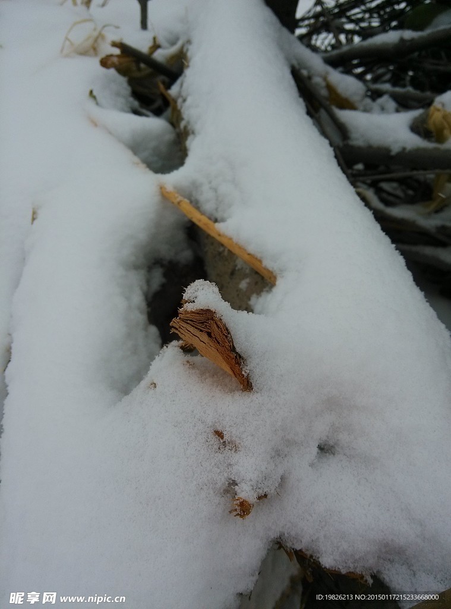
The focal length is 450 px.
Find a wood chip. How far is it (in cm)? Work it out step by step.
Pixel: (211, 341)
Edge pixels: (180, 308), (251, 390)
Apparent size = sqrt((251 - 180)^2 + (390 - 308)^2) = 108 px
True size ≈ 5.1 cm
Distance = focal length * true size / apparent size = 450 * 5.1 / 108 = 21.2 cm
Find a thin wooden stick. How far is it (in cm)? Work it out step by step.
Pixel: (217, 233)
Edge pixels: (159, 187), (275, 281)
Apparent size = sqrt((275 - 159)^2 + (281 - 187)^2) = 149 px
True size ≈ 9.7 cm
Distance = focal length * true size / apparent size = 450 * 9.7 / 149 = 29.3 cm
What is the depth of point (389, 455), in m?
0.222
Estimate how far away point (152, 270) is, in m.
0.329
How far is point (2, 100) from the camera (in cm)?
38.6
